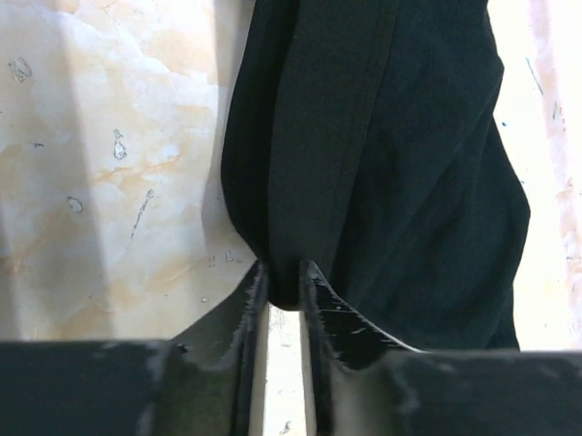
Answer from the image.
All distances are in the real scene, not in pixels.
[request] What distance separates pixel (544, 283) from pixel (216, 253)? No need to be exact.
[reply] around 20 cm
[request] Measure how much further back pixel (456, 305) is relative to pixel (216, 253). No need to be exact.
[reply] around 4 cm
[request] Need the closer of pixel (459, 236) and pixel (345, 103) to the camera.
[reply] pixel (345, 103)
